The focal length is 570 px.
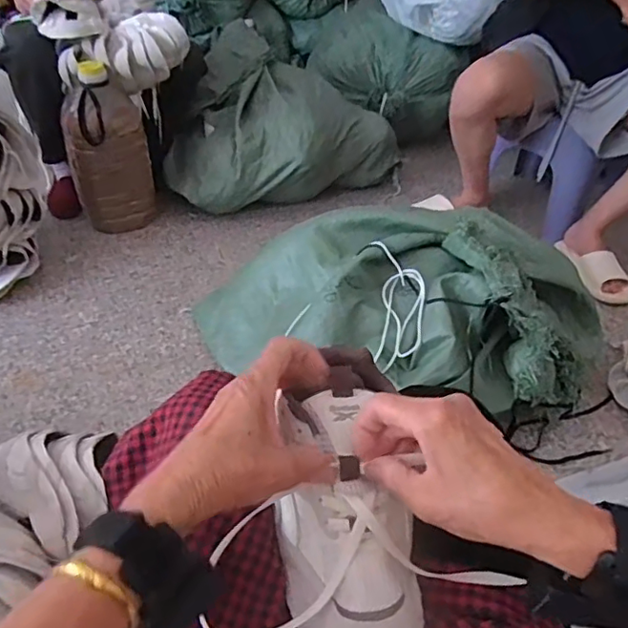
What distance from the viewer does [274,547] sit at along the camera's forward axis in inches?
16.38

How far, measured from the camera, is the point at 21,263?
4.073 ft

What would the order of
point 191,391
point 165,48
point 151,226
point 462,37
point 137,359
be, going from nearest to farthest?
1. point 191,391
2. point 137,359
3. point 165,48
4. point 151,226
5. point 462,37

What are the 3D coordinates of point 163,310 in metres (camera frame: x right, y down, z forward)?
(-0.335, -0.007, 1.262)

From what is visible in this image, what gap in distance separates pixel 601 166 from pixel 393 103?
726 millimetres

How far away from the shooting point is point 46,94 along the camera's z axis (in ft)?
4.516

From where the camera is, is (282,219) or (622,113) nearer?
(622,113)

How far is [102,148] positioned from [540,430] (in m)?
1.141

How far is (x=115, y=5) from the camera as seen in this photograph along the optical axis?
1.359m

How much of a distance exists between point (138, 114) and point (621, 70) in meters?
1.156

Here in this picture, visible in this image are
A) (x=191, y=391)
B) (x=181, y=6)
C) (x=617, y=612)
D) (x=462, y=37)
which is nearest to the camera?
(x=617, y=612)

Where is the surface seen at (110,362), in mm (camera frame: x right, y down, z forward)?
(-404, 96, 1122)

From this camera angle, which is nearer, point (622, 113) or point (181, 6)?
point (622, 113)

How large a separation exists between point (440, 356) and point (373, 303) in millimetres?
154

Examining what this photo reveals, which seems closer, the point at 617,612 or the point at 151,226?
the point at 617,612

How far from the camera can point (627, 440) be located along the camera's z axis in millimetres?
1048

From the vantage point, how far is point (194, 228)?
153.7 centimetres

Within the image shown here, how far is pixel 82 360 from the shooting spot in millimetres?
1121

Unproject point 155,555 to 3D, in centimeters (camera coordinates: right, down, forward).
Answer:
(-8.3, 12.7, 29.6)

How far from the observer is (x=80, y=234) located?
1.467m

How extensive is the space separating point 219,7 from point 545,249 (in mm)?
2012

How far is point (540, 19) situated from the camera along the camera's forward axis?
4.552ft

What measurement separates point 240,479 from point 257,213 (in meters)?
1.334
